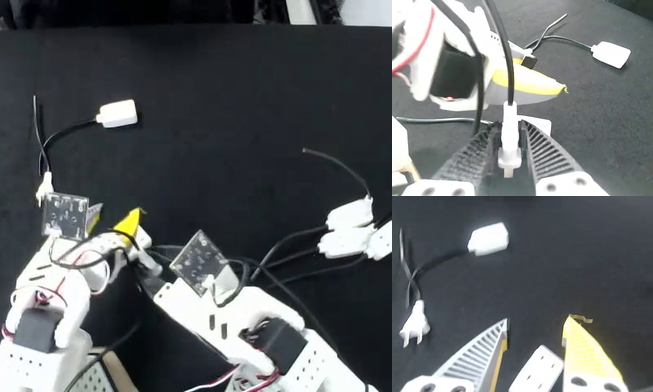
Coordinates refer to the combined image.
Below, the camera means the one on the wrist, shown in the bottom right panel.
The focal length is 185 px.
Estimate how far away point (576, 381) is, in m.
0.076
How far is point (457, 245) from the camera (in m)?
0.284
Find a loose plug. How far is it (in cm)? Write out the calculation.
Position in the image: (414, 327)
Opposite edges: (406, 320), (428, 331)
Size in the image = √((428 − 406)² + (331 − 320)²) = 25 px
Actual size ≈ 2.6 cm
Distance from the camera = focal length × actual size / size in the image = 185 × 2.6 / 25 = 19.2 cm
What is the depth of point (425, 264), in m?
0.258
